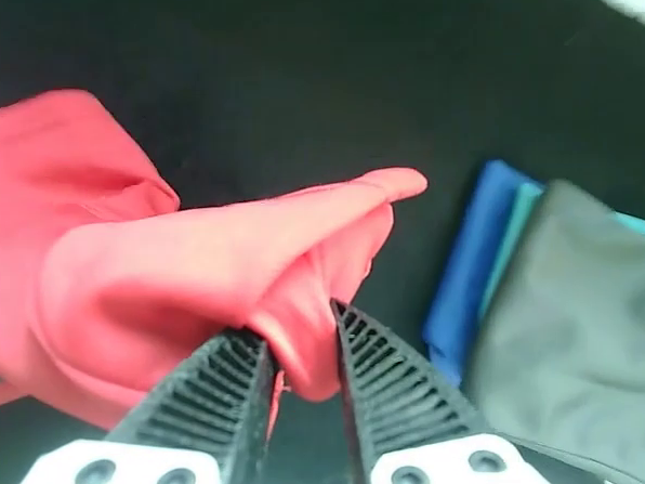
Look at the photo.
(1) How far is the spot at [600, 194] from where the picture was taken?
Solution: Depth: 347 millimeters.
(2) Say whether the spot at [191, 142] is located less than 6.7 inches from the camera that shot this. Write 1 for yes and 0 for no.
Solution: 0
